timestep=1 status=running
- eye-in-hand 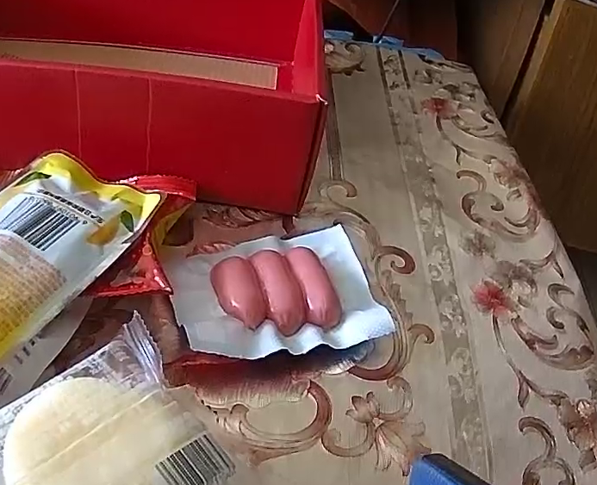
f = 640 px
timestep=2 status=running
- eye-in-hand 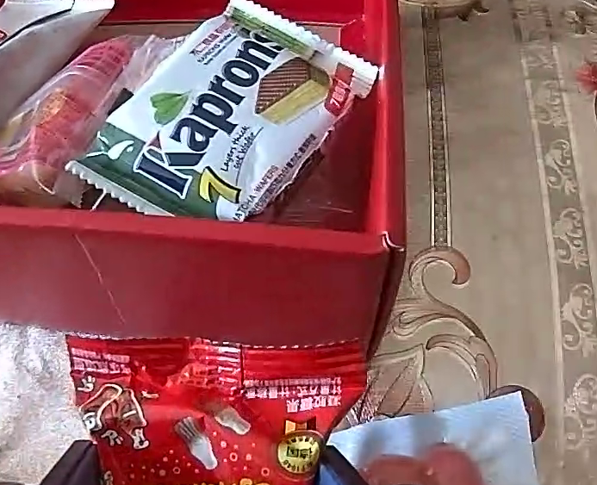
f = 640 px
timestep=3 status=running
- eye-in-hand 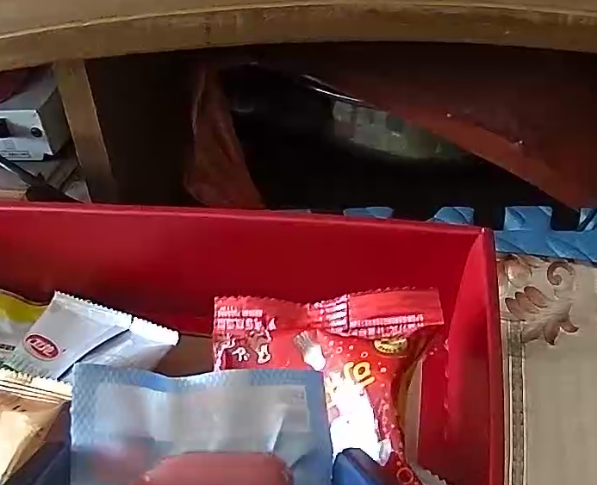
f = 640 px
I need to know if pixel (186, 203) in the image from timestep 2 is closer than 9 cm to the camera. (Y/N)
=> N.
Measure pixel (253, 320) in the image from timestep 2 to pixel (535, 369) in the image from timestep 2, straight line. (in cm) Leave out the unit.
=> 9.9
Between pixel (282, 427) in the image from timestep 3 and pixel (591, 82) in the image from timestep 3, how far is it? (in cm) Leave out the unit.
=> 35.0
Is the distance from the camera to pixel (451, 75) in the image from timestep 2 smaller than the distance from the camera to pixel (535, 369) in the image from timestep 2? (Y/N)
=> N.
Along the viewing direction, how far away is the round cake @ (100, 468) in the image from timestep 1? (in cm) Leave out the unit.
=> 17.1
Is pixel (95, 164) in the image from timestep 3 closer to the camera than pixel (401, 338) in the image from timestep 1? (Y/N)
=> N.
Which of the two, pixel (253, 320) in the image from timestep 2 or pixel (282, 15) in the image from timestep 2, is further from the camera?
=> pixel (282, 15) in the image from timestep 2
